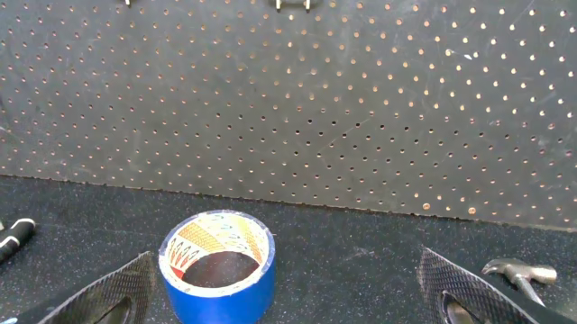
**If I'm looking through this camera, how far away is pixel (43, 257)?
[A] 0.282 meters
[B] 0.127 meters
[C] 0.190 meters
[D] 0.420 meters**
[A] 0.282 meters

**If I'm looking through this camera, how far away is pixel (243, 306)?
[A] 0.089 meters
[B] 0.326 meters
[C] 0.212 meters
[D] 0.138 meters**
[C] 0.212 meters

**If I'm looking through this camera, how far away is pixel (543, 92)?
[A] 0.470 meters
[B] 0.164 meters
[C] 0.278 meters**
[C] 0.278 meters

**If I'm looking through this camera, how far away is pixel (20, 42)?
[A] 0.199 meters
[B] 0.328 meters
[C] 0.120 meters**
[B] 0.328 meters

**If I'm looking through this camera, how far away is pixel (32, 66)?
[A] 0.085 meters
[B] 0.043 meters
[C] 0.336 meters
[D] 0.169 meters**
[C] 0.336 meters

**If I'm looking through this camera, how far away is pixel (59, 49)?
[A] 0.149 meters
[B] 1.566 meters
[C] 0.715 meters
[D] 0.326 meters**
[D] 0.326 meters

